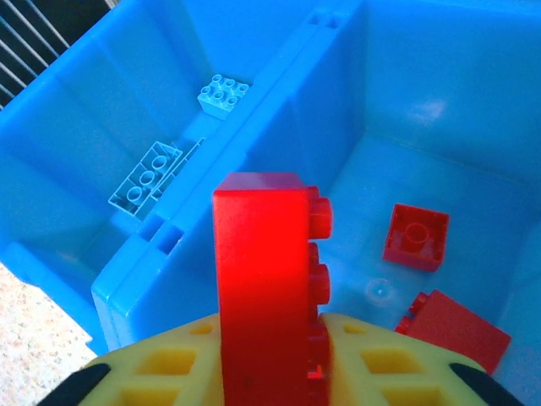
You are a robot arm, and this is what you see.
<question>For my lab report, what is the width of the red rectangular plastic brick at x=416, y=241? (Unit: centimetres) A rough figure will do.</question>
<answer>About 3 cm across.</answer>
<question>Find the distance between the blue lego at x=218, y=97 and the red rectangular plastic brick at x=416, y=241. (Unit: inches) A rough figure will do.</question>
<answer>roughly 8 in</answer>
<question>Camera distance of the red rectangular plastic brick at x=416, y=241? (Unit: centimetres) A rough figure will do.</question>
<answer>About 20 cm.</answer>
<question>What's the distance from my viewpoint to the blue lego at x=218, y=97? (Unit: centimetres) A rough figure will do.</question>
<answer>The blue lego at x=218, y=97 sits about 29 cm away.</answer>
